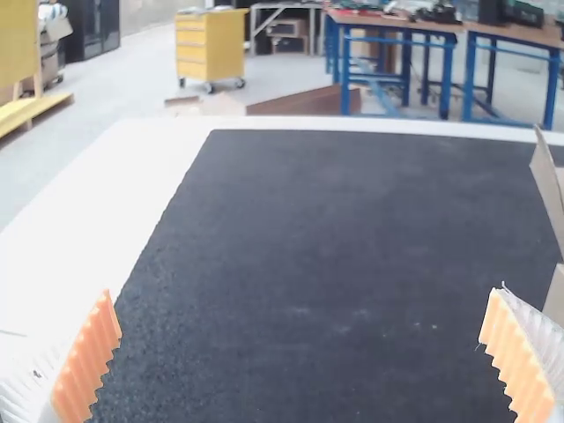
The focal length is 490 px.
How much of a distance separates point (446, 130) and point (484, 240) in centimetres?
49.1

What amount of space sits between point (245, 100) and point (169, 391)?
4.435 m

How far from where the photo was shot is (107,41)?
770.1 cm

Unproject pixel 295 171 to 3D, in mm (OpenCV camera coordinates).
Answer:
(-13, -76, 754)

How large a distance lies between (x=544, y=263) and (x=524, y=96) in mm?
5448

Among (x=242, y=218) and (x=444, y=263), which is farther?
(x=242, y=218)

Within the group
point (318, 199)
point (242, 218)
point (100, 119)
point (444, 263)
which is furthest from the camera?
point (100, 119)

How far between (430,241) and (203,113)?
3.799 m

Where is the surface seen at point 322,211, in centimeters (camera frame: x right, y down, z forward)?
(2.3, -1.2, 62.9)

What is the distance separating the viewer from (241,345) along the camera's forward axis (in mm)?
396

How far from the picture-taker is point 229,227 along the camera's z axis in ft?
1.919

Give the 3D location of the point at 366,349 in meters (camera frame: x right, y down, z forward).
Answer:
(0.052, 0.109, 0.396)

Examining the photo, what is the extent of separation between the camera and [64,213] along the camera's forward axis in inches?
24.38

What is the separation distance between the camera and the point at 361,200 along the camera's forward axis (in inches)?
26.01

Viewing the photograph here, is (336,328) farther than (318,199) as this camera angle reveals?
No

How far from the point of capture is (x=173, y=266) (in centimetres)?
50.4

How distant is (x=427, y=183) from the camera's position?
72.5 centimetres

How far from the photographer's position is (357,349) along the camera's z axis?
39.6 cm

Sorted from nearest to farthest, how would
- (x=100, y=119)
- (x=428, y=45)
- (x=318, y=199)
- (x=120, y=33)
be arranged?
(x=318, y=199), (x=428, y=45), (x=100, y=119), (x=120, y=33)

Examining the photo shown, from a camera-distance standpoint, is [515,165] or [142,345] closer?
[142,345]

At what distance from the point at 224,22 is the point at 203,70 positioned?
0.576m

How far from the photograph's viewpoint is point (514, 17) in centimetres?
272.9

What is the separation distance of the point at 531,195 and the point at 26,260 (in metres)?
0.738
